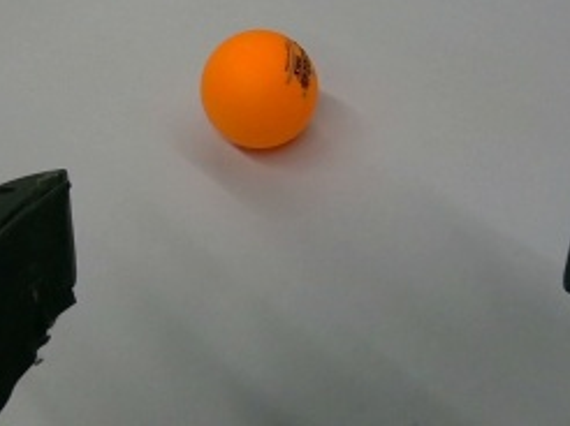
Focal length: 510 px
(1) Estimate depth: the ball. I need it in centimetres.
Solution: 16 centimeters.
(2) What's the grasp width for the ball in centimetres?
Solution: That'd be about 4 centimeters.
